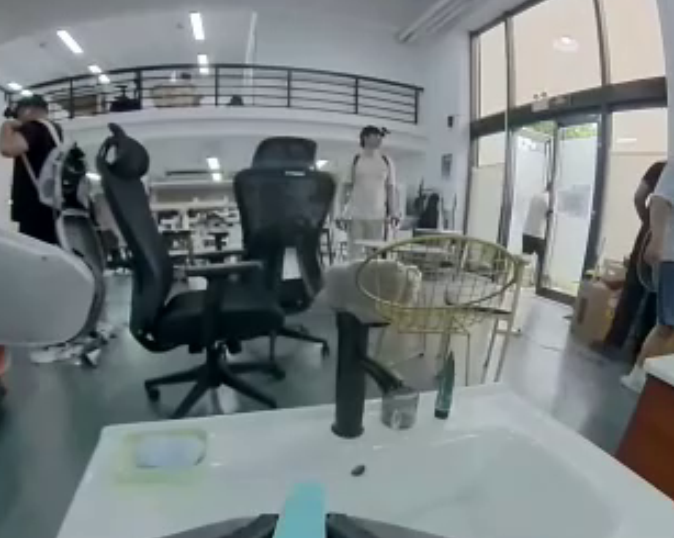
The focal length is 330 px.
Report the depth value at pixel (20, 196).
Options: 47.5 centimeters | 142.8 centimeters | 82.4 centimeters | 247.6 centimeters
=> 142.8 centimeters
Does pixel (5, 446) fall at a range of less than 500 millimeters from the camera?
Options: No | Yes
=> No
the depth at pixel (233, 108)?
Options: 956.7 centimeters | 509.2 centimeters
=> 509.2 centimeters
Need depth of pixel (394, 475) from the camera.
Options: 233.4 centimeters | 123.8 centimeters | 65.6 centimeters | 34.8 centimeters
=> 34.8 centimeters
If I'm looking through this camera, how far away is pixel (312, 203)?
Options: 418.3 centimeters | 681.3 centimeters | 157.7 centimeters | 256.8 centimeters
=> 157.7 centimeters
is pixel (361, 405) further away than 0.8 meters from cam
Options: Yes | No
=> No
